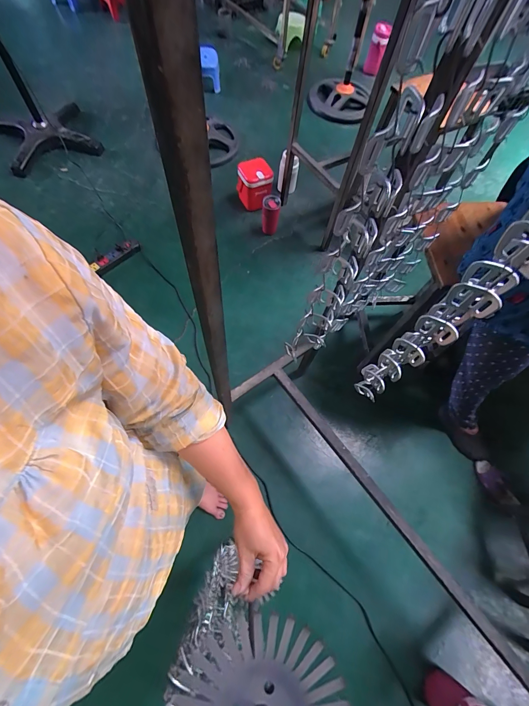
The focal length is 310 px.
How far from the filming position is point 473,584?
42.16 inches

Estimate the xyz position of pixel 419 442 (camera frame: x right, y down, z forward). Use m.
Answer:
(0.609, 0.352, 1.234)

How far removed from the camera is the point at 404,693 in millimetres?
949

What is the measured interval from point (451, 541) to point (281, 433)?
27.95 inches

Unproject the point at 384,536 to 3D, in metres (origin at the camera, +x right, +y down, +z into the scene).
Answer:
(0.414, 0.633, 1.082)

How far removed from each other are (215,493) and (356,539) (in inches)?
20.17

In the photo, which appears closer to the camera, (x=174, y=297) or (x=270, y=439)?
(x=270, y=439)

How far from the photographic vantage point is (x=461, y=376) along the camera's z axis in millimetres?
1010

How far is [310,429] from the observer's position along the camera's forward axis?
1235 mm

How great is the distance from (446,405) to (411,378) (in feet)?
0.533

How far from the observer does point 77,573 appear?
202 mm

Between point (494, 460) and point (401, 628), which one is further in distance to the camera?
point (494, 460)

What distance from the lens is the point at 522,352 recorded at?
0.795 metres

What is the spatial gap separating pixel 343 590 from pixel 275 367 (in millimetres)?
761

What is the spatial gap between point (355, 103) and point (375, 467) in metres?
2.208

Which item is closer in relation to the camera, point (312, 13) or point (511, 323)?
point (511, 323)

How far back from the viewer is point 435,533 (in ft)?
3.706

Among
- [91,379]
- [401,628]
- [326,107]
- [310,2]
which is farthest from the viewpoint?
[326,107]

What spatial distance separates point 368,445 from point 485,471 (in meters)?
0.445

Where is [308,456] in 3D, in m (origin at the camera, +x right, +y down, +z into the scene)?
(0.169, 0.397, 1.203)

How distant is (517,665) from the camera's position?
723mm

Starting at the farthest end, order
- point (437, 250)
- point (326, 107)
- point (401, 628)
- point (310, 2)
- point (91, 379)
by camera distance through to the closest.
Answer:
point (326, 107) → point (310, 2) → point (401, 628) → point (437, 250) → point (91, 379)

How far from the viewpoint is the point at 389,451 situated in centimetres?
120.3
